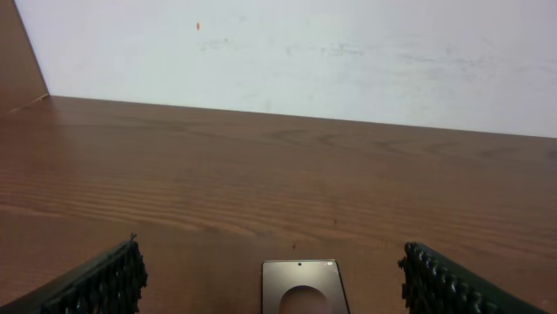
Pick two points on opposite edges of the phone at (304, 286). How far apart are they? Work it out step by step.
Physical size ~ 7.7 cm
Opposite edges: (262, 286), (343, 286)
Apparent size = 343 - 262 = 81 px
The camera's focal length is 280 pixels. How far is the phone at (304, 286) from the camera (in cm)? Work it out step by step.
Distance from the camera = focal length * physical size / apparent size = 280 * 7.7 / 81 = 26.6 cm
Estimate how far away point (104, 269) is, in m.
0.074
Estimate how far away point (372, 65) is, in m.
0.552
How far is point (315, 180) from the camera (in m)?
0.413
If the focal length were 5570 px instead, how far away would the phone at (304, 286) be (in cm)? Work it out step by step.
Distance from the camera = focal length * physical size / apparent size = 5570 * 7.7 / 81 = 529.5 cm
